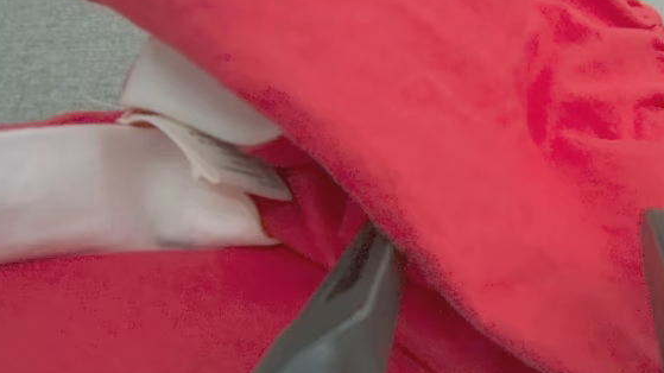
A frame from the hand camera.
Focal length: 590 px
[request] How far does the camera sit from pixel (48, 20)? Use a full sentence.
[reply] The distance from the camera to pixel (48, 20) is 23.2 centimetres.
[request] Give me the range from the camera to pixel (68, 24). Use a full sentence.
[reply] The distance between the lens and pixel (68, 24) is 23.0 centimetres.
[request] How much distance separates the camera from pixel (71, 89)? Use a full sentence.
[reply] The z-distance from the camera to pixel (71, 89) is 21.2 centimetres.
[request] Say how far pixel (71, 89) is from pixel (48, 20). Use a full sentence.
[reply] The distance from pixel (71, 89) to pixel (48, 20) is 3.6 centimetres.
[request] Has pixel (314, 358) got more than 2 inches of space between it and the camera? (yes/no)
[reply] yes
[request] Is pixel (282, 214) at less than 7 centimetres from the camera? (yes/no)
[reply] no
